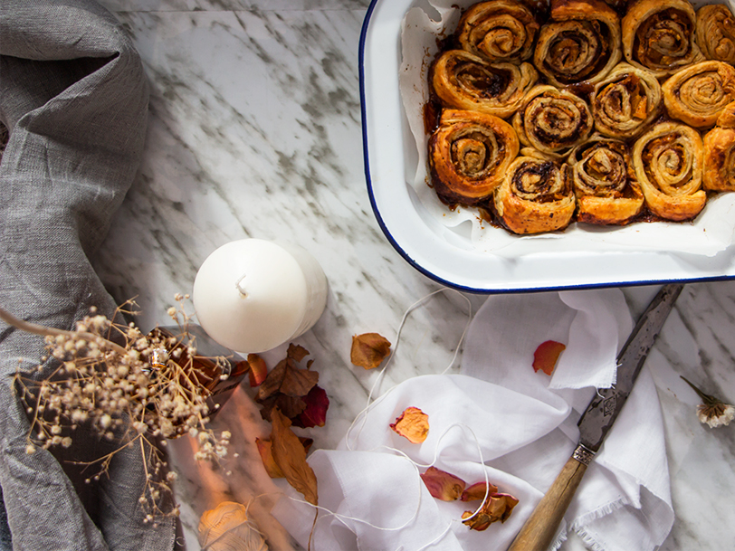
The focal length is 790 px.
Next, the distance between the dried brown leaf @ x=292, y=458 and the golden brown pastry @ x=481, y=83. A rough figure will do.
287 mm

Please compute the straight-line distance between the white pillar candle @ x=258, y=294 and pixel x=694, y=396. A rough figure will do.
314 mm

Give me the depth of the dried brown leaf @ x=292, y=458. A rough figure will do.
551 mm

Is it more than 300 mm from the camera to the golden brown pastry @ x=481, y=83? Reply YES or NO.
YES

What's the distance between pixel x=177, y=10 and pixel x=406, y=29? A rough figure will do.
196 mm

From the camera, how far is the white pillar candle? A rough figure will do.
472 mm

